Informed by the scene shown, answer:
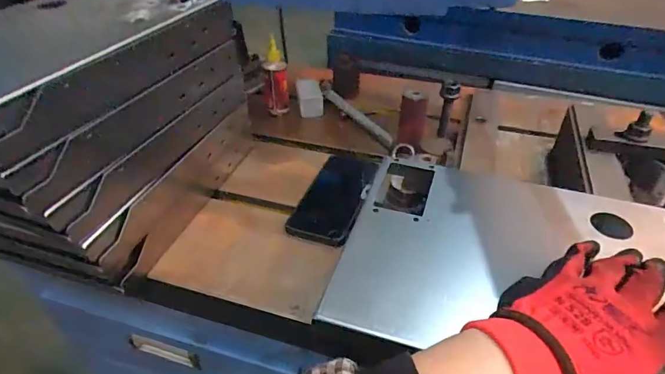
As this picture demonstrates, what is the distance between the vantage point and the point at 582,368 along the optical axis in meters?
0.20

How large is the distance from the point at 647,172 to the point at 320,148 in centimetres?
44.9

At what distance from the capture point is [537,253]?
0.32 m

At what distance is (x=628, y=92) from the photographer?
41.48 inches

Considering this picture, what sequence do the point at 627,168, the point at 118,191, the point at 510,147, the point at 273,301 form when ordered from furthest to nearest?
the point at 510,147 → the point at 627,168 → the point at 273,301 → the point at 118,191

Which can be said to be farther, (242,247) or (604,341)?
(242,247)

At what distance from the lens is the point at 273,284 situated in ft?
1.54

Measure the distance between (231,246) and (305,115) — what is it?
324mm

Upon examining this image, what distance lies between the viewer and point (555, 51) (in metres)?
1.11

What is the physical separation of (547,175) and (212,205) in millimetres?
485

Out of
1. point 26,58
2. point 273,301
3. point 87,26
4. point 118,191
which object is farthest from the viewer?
point 87,26

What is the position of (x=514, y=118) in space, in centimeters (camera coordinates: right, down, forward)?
(32.1, -12.1, 72.9)

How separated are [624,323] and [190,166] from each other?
45.5cm

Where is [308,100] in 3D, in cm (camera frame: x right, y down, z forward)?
(-4.3, -15.3, 73.8)

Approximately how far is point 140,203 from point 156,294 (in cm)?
10.6

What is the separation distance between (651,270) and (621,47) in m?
0.97

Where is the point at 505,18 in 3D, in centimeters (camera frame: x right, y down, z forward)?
(46.8, -45.6, 111.8)

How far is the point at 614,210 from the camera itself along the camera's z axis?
0.36 m

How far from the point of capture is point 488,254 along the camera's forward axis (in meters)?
0.32

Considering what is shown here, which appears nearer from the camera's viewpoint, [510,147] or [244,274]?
[244,274]

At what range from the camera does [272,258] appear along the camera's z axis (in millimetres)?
490

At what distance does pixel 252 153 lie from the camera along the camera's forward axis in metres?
0.65

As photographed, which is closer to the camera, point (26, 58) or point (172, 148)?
point (172, 148)
